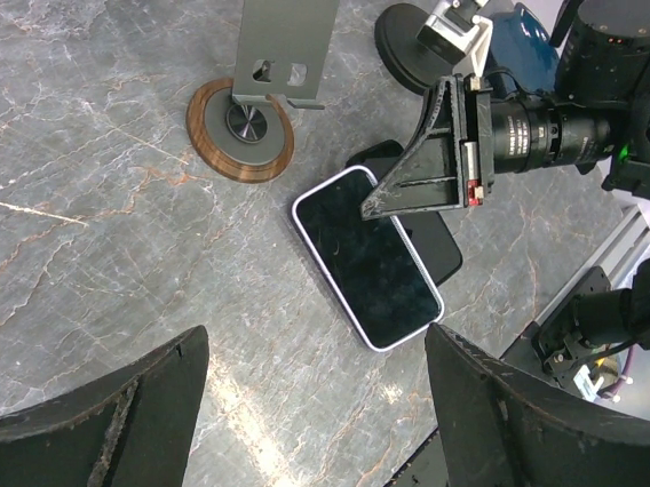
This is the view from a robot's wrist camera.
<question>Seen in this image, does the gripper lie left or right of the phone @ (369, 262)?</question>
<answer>Left</answer>
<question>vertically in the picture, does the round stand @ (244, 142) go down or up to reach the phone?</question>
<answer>Down</answer>
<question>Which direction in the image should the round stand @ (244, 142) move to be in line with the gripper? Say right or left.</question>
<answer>Right</answer>
